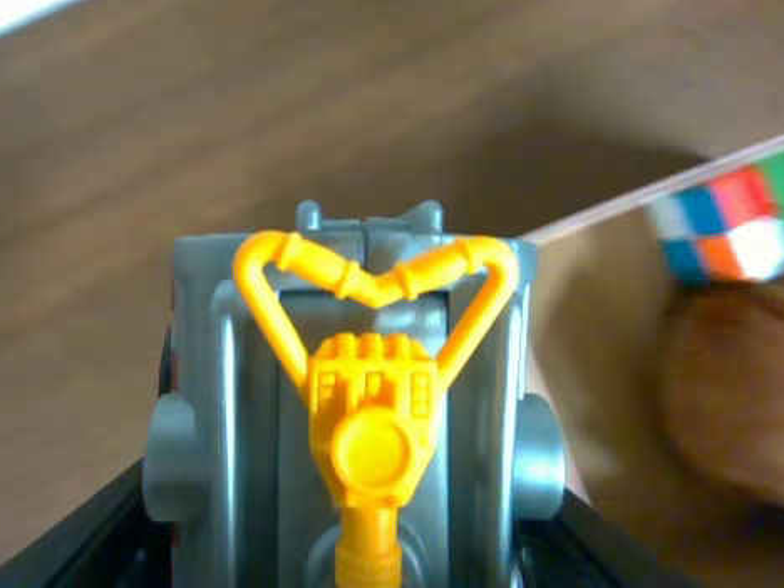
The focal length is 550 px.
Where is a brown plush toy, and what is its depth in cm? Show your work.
Pixel: (768, 344)
Opposite edges: (766, 283), (766, 500)
Span in pixels = 500 − 283 = 217 px
True span ≈ 9.8 cm
Depth = focal length × true span / span in pixels = 550 × 9.8 / 217 = 24.8 cm
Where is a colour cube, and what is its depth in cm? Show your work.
Pixel: (749, 221)
Opposite edges: (729, 172), (769, 279)
Span in pixels = √((769 − 729)² + (279 − 172)²) = 114 px
True span ≈ 5.2 cm
Depth = focal length × true span / span in pixels = 550 × 5.2 / 114 = 25.1 cm
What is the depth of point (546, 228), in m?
0.298
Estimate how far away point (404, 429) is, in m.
0.061
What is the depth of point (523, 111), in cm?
30.6
